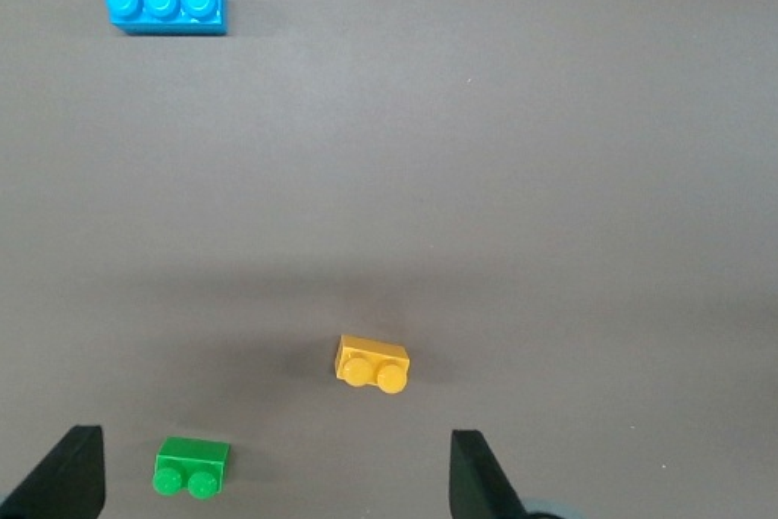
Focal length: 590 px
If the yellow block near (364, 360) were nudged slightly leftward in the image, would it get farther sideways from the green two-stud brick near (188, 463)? no
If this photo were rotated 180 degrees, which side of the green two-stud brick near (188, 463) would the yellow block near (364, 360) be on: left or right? left
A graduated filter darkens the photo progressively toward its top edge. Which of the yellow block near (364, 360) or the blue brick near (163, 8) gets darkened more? the blue brick
